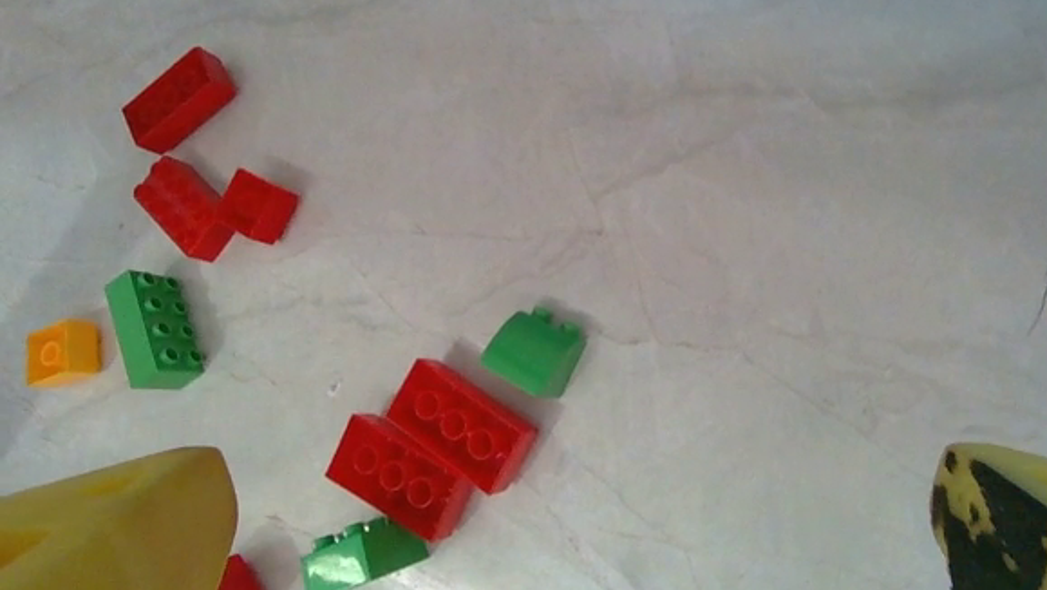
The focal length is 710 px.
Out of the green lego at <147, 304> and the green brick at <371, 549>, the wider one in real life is the green lego.
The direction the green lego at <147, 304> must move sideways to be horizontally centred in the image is right.
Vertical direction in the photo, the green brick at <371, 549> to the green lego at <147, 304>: up.
